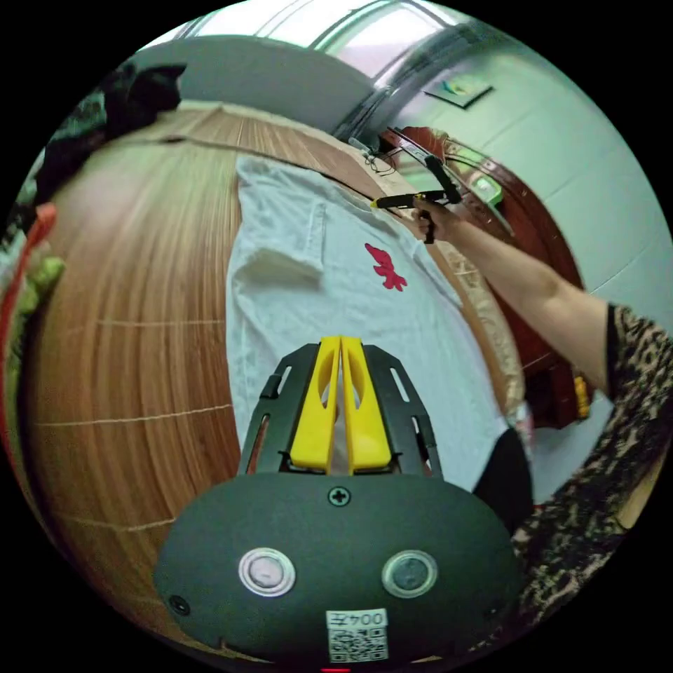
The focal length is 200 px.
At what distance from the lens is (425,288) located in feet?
1.549

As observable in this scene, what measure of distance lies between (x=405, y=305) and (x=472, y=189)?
130.4 cm

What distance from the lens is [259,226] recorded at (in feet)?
0.727

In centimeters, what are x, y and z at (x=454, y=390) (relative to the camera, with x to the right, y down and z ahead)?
(23.2, 9.6, 35.3)

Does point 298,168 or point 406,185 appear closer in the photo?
point 298,168

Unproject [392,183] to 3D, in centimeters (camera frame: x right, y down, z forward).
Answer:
(33.7, -102.1, 99.3)

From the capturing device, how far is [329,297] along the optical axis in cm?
25.4

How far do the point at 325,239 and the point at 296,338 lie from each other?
20.3 cm

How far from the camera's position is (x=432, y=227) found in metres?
0.365

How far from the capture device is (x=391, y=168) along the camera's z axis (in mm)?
1093

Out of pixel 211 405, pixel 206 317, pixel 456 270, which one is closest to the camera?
pixel 211 405

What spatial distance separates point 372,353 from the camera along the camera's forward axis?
10.7cm

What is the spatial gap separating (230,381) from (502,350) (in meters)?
1.027

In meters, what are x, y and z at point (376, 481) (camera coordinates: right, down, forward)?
(0.011, 0.041, 0.049)

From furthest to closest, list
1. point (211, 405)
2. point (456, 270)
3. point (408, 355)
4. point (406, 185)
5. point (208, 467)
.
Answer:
point (406, 185) > point (456, 270) > point (408, 355) > point (211, 405) > point (208, 467)

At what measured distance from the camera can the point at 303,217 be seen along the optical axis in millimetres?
301

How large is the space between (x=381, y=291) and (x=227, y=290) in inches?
9.68

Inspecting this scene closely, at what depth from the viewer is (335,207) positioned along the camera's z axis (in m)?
0.386

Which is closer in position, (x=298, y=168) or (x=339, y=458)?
(x=339, y=458)

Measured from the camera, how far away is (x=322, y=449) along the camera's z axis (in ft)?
0.208

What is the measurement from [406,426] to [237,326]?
0.161m

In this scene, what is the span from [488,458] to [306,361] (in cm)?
52.3

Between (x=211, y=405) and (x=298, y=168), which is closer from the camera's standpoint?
(x=211, y=405)
